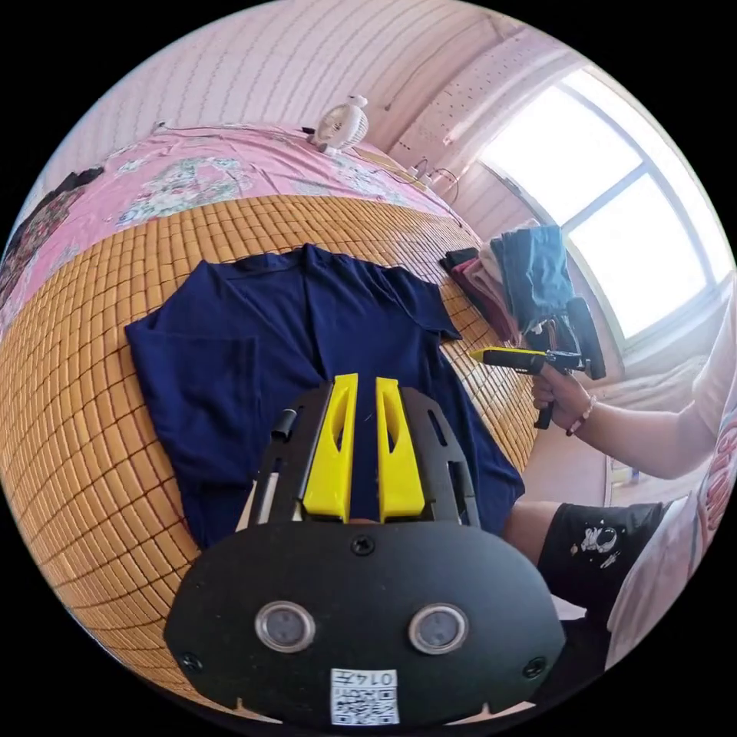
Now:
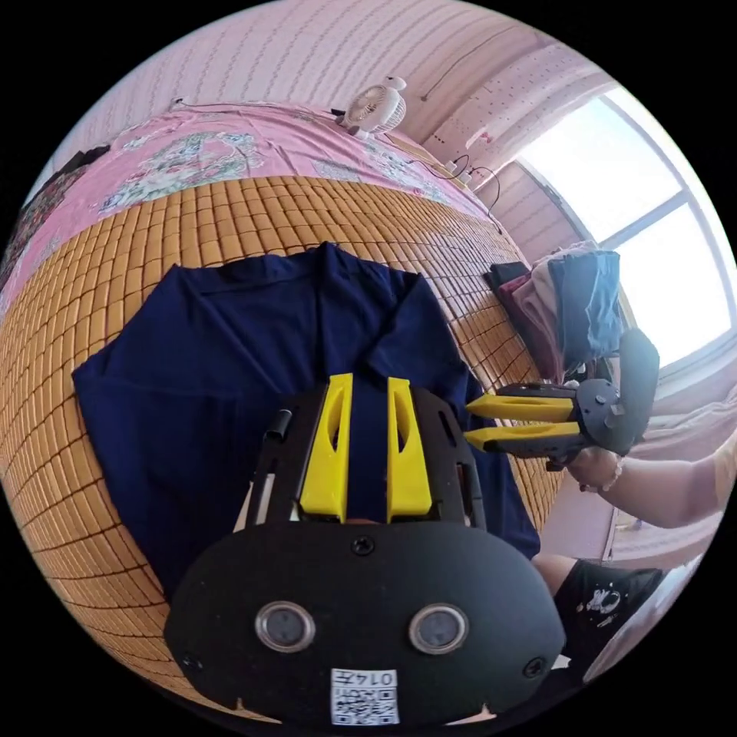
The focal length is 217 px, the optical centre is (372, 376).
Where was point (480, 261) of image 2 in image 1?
[436, 250]
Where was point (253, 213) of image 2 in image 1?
[251, 225]
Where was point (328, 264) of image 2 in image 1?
[309, 258]
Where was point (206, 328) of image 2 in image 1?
[230, 300]
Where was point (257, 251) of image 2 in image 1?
[259, 251]
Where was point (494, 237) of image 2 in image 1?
[453, 230]
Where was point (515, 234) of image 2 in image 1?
[479, 227]
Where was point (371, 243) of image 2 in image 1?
[340, 243]
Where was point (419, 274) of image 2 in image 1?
[380, 263]
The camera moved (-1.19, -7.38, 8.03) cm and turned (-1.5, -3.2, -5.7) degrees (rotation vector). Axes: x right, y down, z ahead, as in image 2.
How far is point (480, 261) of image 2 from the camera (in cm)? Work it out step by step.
Match in image 1: (436, 250)
Lens distortion: too large to triangulate
Estimated depth ≈ 43.9 cm
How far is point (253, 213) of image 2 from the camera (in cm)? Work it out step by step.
Match in image 1: (251, 225)
Lens distortion: too large to triangulate
Estimated depth ≈ 20.1 cm
